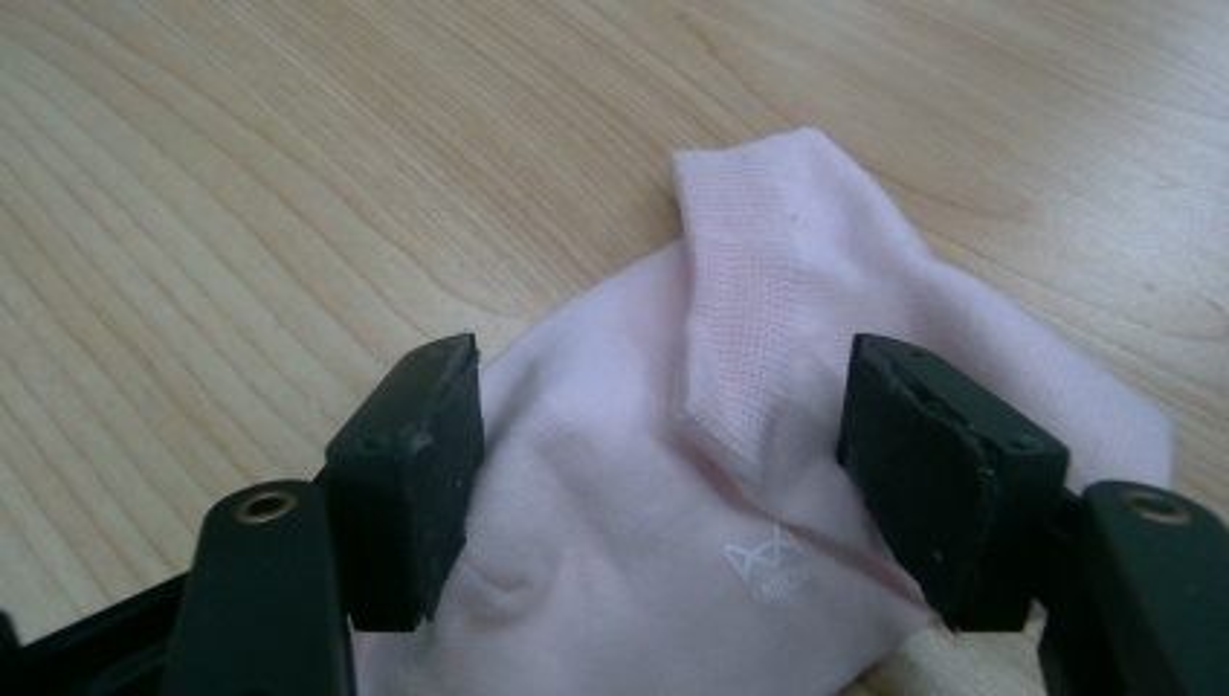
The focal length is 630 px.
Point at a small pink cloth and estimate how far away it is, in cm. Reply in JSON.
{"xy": [676, 569], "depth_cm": 8.4}
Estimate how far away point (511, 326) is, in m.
0.120
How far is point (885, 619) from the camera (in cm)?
9.1
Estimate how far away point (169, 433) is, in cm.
10.9
